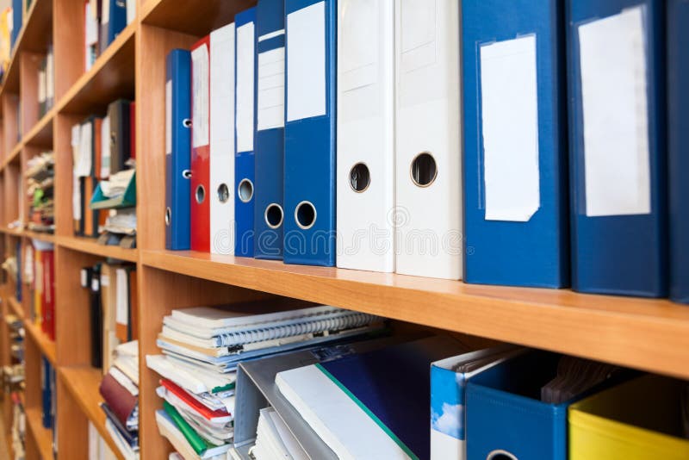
- Along the viewing direction, how far away is the book stack near (x=41, y=192) in millimetres? Roughly is fine.
- It's roughly 1877 millimetres from the lens.
- To pick up the white sheet of paper near (x=615, y=115), how wide is it across in millimetres? Roughly is fine.
- Just about 54 millimetres.
- Can you tell how far the file folder near (x=245, y=132) is from the camera in millimetres? Roughly is fine.
- The depth is 811 millimetres.
